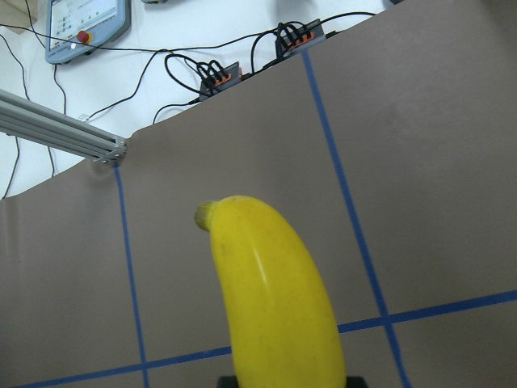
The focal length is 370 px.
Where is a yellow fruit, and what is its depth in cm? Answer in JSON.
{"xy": [286, 343], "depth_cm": 12.9}
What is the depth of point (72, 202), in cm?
74.9
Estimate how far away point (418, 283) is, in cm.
44.5
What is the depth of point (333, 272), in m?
0.492
